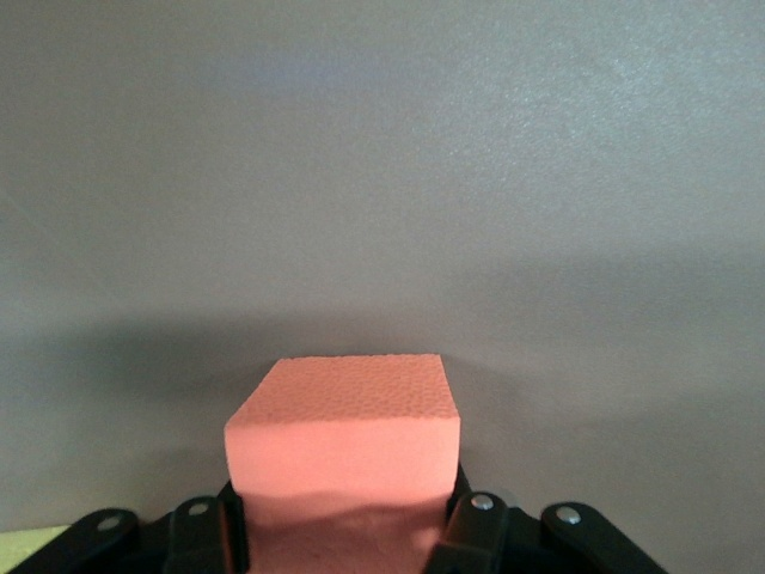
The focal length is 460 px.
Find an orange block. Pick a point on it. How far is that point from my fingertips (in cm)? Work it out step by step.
Where the fingertips would meet: pixel (354, 457), depth ≈ 16.4 cm
Orange block: pixel (343, 443), depth ≈ 11.5 cm
Ahead = object depth - fingertip depth = 11.5 - 16.4 = -4.9 cm
Right of the fingertips ≈ 0.0 cm
Down from the fingertips ≈ -2.1 cm
Distance = √(ahead² + right² + down²) = √((-4.9)² + 0.0² + (-2.1)²) = 5.3 cm
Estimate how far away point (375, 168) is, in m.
0.167
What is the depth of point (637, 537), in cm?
18.1
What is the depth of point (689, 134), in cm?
16.0
